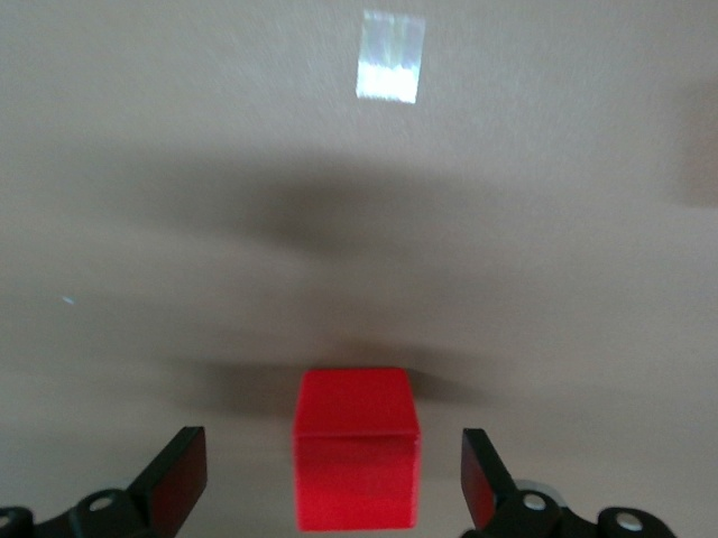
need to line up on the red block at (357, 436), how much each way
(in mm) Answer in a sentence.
In the wrist camera view, aligning the jaws with the red block at (357, 436) takes a move of 8mm right and 1mm up.
